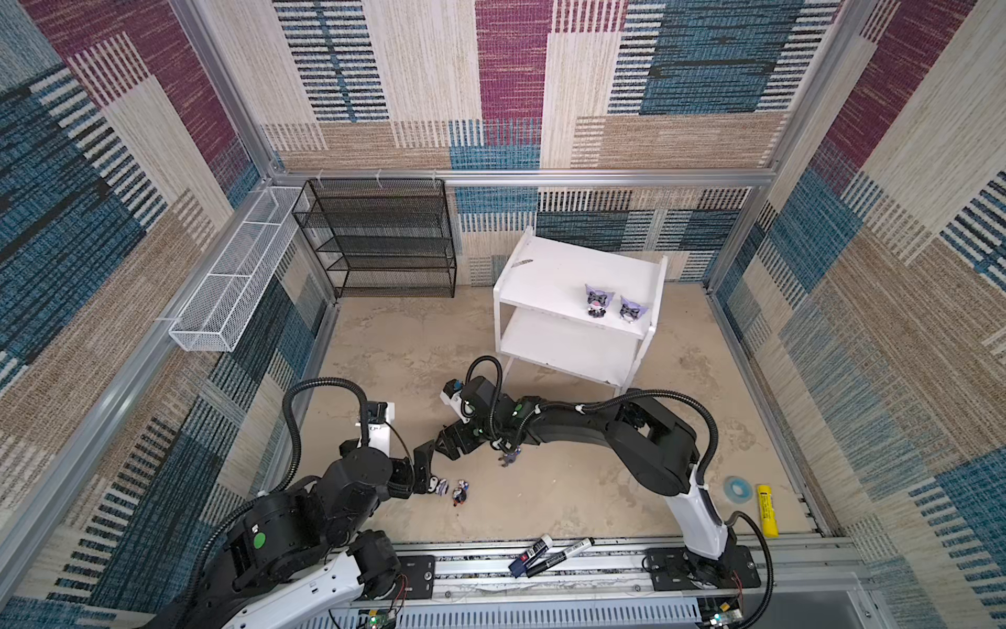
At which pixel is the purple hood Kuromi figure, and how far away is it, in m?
(629, 311), 0.680 m
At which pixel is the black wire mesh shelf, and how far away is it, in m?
(375, 244), 1.140 m
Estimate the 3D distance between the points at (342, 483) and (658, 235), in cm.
103.4
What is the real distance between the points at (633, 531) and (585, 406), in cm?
38.0
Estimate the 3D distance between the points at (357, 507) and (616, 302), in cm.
50.2
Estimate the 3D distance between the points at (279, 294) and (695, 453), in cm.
98.1
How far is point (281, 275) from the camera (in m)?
1.012
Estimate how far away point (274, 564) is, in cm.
42.0
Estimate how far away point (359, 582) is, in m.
0.620
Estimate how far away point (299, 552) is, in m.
0.432
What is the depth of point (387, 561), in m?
0.655
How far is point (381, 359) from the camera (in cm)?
107.3
